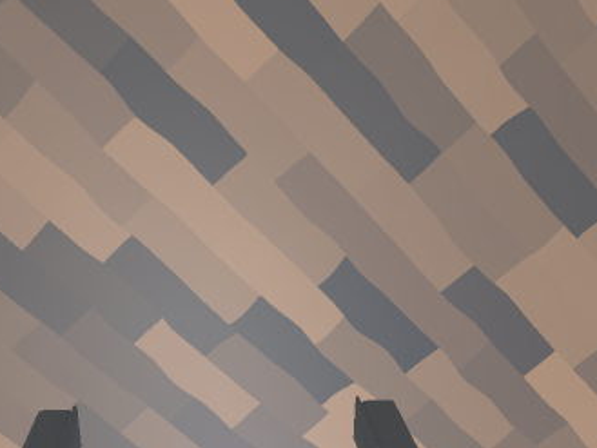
Q1. Looking at this photo, what's the depth of point (x=245, y=180) in centimeters? A rough figure will do.
A1. 34 centimeters

Q2. Distance of point (x=13, y=390) relative to point (x=229, y=234) in centimeters? A rough figure will do.
A2. 18 centimeters

Q3. Estimate, in the real 3D scene, the distance from point (x=389, y=20) to point (x=409, y=399). Use centimeters. A rough figure will do.
A3. 25 centimeters

Q4. Depth reading at point (x=236, y=211) in centimeters? A rough figure will do.
A4. 34 centimeters

Q5. What is the depth value of point (x=46, y=64) in centimeters? A rough figure will do.
A5. 29 centimeters

